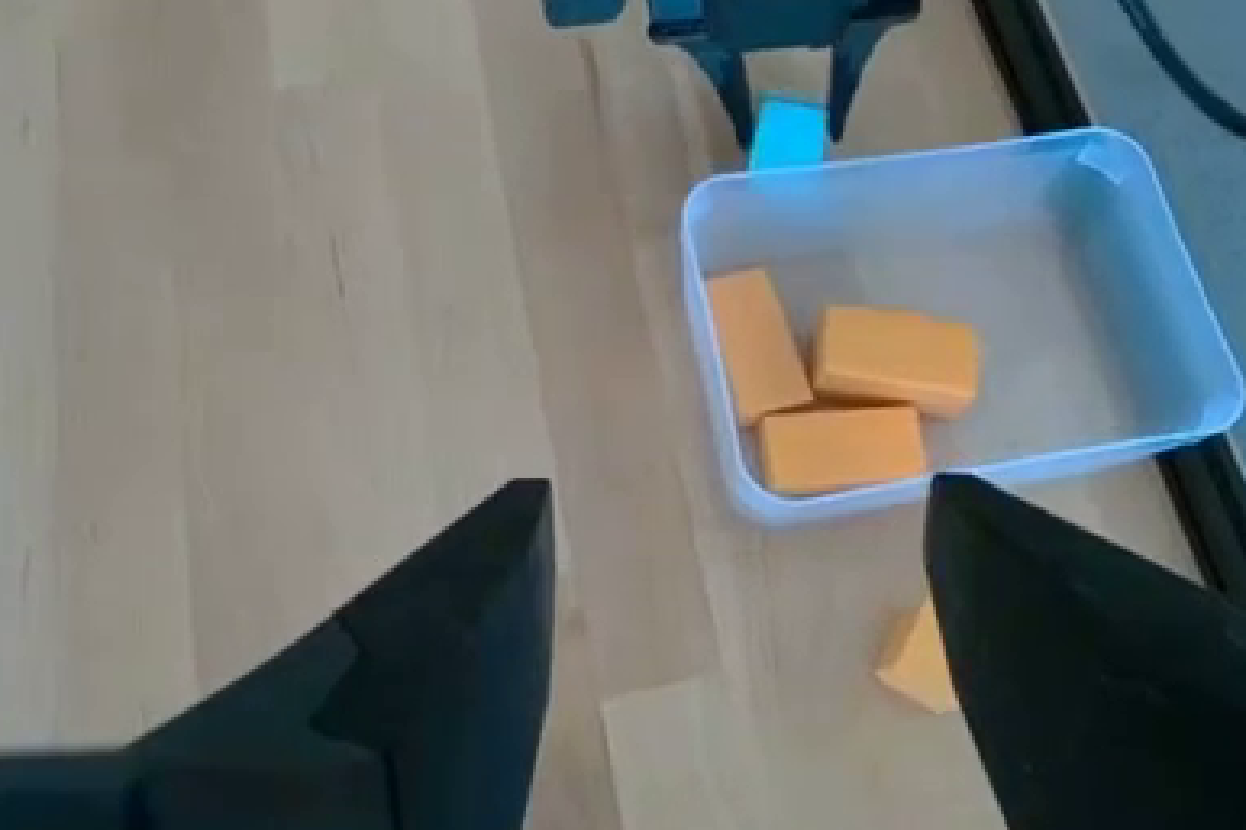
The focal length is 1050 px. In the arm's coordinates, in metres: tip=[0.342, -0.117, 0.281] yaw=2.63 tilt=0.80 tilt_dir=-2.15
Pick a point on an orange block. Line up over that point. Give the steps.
Orange block: at (834, 447)
Where the gripper would land: (613, 766)
Gap right in the picture ≈ 0.085 m
Gap up in the picture ≈ 0.116 m
Picture right, in the arm's axes = (cos(yaw), sin(yaw)) = (cos(2.63), sin(2.63)) = (-0.872, 0.490)
Picture up, in the arm's axes = (-sin(yaw), cos(yaw)) = (-0.490, -0.872)
Move = gap right · picture right + gap up · picture up = 0.085 · (-0.872, 0.490) + 0.116 · (-0.490, -0.872) = (-0.131, -0.060) m
Target = tip + move = (0.342, -0.117) + (-0.131, -0.060) = (0.211, -0.177) m
Length of the move = √((-0.131)² + (-0.060)²) = 0.144 m
Lined up to begin with (within 0.02 m)? 0.144 ≥ 0.02, so no
